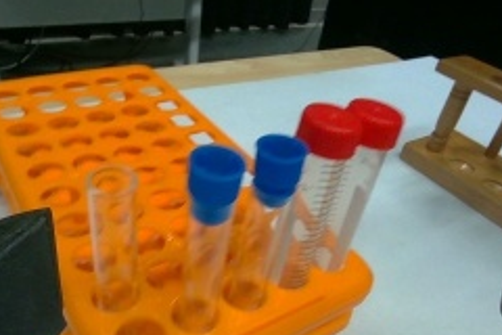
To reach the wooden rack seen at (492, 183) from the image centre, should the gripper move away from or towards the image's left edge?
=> away from
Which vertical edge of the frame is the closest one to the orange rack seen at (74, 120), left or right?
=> left
